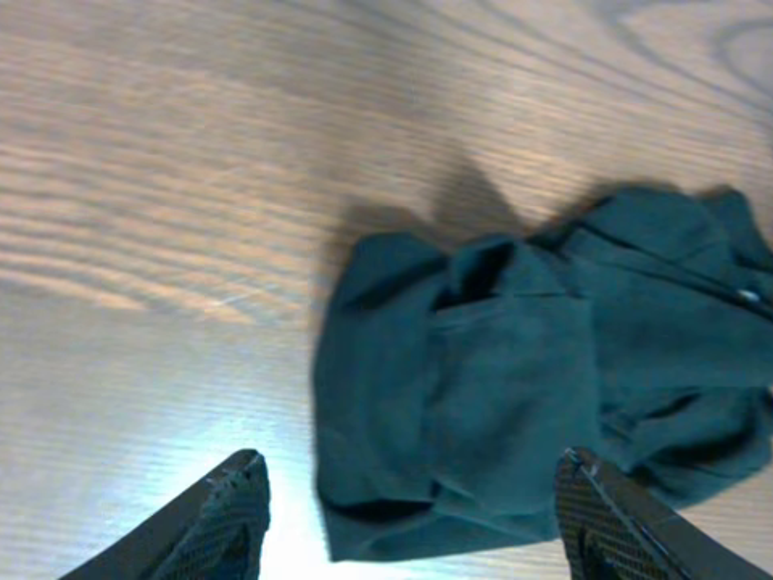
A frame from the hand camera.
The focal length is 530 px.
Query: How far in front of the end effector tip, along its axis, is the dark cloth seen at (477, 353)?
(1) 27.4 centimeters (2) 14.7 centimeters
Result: (2) 14.7 centimeters
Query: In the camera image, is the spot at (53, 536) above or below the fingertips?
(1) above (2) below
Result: (2) below
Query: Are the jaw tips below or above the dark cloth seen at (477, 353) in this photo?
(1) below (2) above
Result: (1) below
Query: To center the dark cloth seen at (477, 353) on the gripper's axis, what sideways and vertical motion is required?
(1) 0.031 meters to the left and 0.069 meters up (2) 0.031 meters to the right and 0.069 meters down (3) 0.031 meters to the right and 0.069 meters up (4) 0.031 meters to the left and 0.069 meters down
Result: (2) 0.031 meters to the right and 0.069 meters down
